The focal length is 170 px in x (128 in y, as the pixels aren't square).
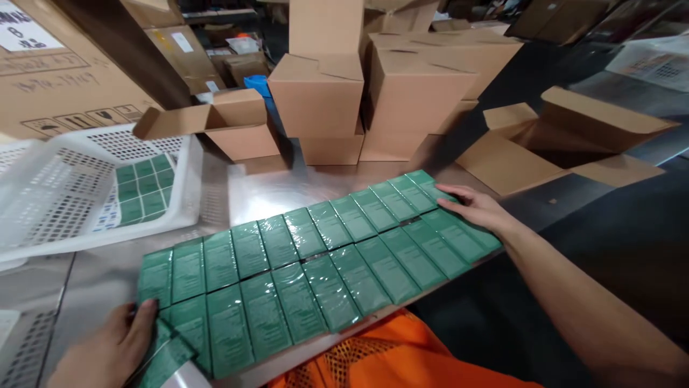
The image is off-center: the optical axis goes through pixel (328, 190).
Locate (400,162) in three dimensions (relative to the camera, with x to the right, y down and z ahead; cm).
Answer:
(20.5, -10.6, 48.1)

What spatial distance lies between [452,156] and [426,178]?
29.0cm

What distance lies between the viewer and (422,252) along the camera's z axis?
29.5 cm

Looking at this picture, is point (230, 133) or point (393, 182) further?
point (230, 133)

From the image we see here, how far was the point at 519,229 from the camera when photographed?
0.26m

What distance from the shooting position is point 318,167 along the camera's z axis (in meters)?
0.47

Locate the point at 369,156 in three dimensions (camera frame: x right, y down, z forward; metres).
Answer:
(0.112, -0.123, 0.462)

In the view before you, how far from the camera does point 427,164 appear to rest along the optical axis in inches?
23.33

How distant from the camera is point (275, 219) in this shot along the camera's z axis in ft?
1.11

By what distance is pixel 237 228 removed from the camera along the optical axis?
1.082 feet

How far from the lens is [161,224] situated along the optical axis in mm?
268

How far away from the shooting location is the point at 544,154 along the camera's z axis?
39.9 centimetres

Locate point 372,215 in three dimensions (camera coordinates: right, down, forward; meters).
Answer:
(0.089, 0.065, 0.339)

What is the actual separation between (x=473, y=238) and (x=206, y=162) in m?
0.70

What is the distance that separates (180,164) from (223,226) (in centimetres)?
18.9

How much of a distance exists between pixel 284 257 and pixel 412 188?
0.32 m

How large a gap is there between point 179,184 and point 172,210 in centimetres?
6.9

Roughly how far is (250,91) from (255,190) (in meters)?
0.37

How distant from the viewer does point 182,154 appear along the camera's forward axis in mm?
355

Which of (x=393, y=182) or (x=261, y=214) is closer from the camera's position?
(x=393, y=182)
